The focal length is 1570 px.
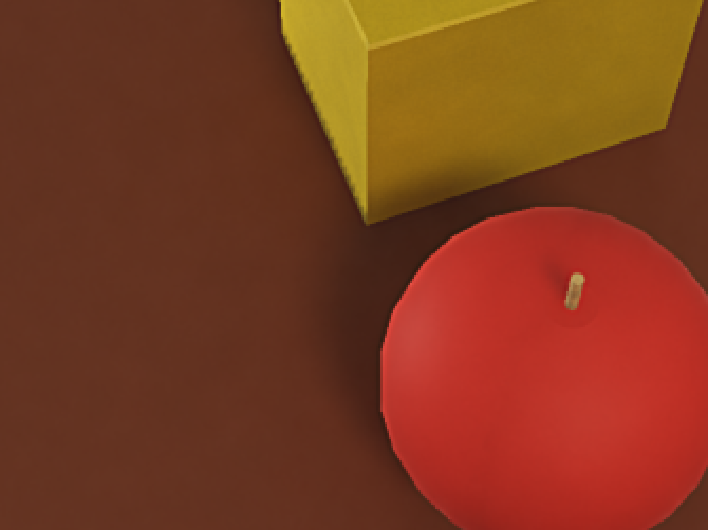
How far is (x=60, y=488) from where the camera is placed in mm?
357

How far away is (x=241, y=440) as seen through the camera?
363 millimetres

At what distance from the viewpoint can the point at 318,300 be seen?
38.0cm

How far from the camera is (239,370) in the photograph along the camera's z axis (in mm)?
371

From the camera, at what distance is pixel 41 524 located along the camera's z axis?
35.3 cm

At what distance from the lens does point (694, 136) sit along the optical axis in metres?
0.403
